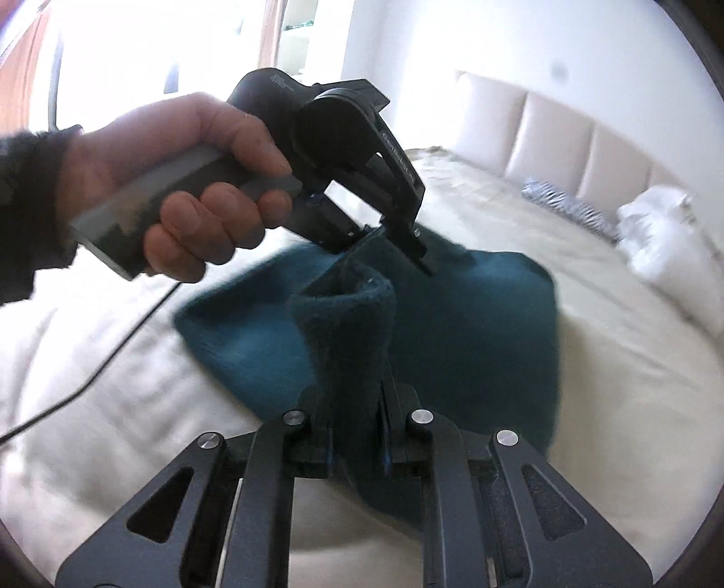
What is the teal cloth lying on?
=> The bed.
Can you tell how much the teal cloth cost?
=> No, I can't tell its price from the photo.
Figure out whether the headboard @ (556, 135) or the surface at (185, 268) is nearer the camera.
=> It looks like the surface at (185, 268) is nearer.
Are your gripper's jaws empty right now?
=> No, they are pinching part of a teal cloth.
